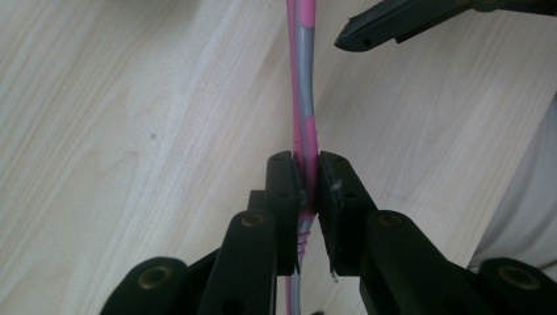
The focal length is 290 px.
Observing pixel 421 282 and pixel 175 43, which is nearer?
pixel 421 282

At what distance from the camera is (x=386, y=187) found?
195 mm

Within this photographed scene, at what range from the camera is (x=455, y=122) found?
19.9 centimetres

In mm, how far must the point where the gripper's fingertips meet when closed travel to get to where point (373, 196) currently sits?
99

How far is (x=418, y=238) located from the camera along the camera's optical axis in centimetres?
6.4

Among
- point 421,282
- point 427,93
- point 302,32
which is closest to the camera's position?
point 421,282

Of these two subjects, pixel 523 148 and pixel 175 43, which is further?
pixel 523 148

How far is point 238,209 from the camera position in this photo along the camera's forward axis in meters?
0.18

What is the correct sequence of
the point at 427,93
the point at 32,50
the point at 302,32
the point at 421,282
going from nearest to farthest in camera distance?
the point at 421,282
the point at 302,32
the point at 32,50
the point at 427,93

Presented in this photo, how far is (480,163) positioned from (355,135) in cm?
9.6

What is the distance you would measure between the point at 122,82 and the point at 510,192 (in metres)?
0.34

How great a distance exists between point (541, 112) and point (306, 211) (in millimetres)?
222

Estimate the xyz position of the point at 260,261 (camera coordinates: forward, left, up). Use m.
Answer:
(0.057, 0.004, -0.021)

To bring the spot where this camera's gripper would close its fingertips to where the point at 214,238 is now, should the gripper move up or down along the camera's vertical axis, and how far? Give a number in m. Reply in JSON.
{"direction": "down", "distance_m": 0.044}

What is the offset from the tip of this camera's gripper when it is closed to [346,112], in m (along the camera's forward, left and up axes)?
(0.075, -0.035, 0.038)

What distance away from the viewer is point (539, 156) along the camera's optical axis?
26.7 cm

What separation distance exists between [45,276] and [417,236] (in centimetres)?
20.5

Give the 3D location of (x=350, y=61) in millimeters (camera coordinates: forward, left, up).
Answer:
(187, -47, 64)

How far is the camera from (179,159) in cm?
17.5

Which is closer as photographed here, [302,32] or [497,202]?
[302,32]

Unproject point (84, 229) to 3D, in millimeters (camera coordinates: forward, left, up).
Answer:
(169, 116, -43)

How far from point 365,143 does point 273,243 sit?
144mm

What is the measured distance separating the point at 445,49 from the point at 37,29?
0.835 ft

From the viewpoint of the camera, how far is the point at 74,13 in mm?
162

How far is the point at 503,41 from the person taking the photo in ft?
0.66

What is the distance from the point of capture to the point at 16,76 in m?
0.16

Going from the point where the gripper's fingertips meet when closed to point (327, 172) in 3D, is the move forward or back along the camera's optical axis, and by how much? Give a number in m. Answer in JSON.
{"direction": "back", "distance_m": 0.025}
